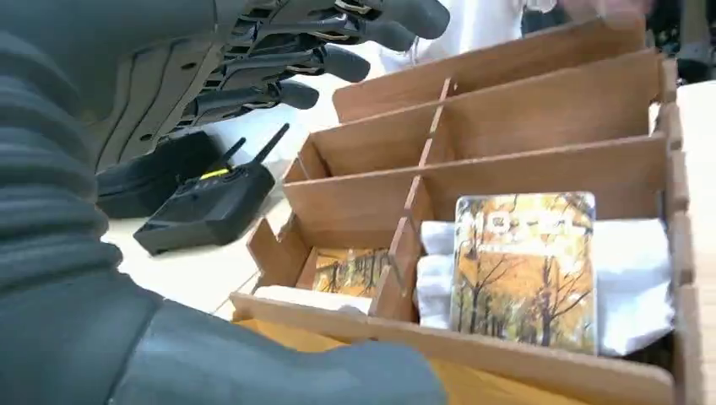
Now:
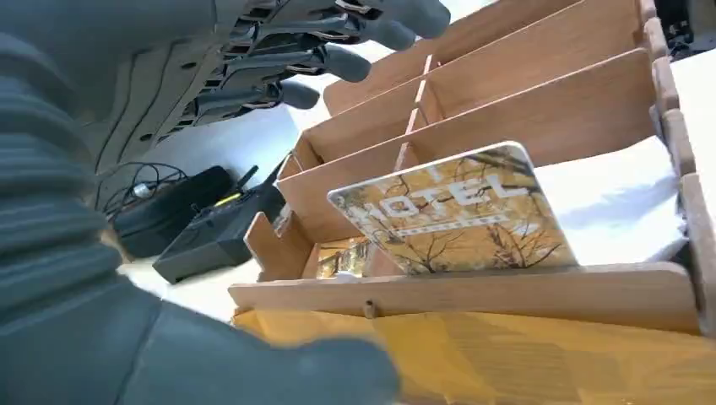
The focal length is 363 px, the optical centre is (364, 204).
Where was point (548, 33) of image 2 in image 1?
[569, 85]
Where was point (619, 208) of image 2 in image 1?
[616, 284]
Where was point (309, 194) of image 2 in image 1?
[314, 203]
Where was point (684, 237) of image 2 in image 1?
[669, 326]
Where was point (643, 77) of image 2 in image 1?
[658, 159]
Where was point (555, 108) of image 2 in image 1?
[568, 170]
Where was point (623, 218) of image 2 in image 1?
[618, 294]
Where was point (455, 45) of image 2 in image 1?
[477, 71]
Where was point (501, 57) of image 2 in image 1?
[520, 99]
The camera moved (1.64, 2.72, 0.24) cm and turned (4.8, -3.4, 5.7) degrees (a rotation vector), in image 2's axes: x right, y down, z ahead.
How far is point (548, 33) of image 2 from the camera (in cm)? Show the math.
Match in image 1: (569, 85)
Lens distortion: small
With the camera's turn undone = (569, 85) rotated by (-4.8, 3.4, -5.7) degrees = (581, 94)
Parallax in y = 94 - 33 = 61 px
Pixels from centre = 94 - 204 = -110 px
Depth = (focal length * move down - pixels from centre * move ahead) / parallax = (363 * 2.72 - (-110) * 0.24) / 61 = (987.36 - (-26.4)) / 61 = 1013.76 / 61 = 16.6 cm
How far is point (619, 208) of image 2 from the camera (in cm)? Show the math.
Match in image 1: (616, 284)
Lens distortion: small
With the camera's turn undone = (616, 284) rotated by (-4.8, 3.4, -5.7) degrees = (664, 292)
Parallax in y = 292 - 208 = 84 px
Pixels from centre = 292 - 204 = 88 px
Depth = (focal length * move down - pixels from centre * move ahead) / parallax = (363 * 2.72 - 88 * 0.24) / 84 = (987.36 - 21.12) / 84 = 966.24 / 84 = 11.5 cm
